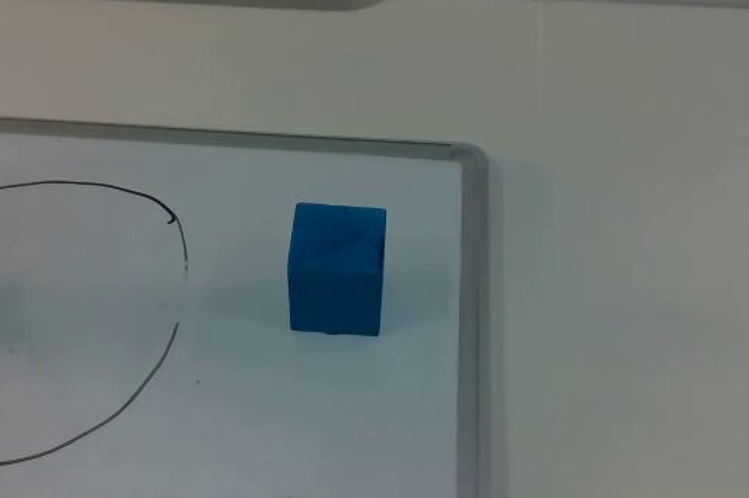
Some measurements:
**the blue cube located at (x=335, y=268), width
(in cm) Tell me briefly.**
Side to side, the width of the blue cube located at (x=335, y=268) is about 4.9 cm.

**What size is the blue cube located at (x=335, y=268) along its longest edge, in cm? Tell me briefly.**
The maximum extent of the blue cube located at (x=335, y=268) is roughly 6.8 cm.

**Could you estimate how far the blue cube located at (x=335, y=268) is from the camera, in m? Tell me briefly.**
The z-distance from the camera to the blue cube located at (x=335, y=268) is 0.443 m.

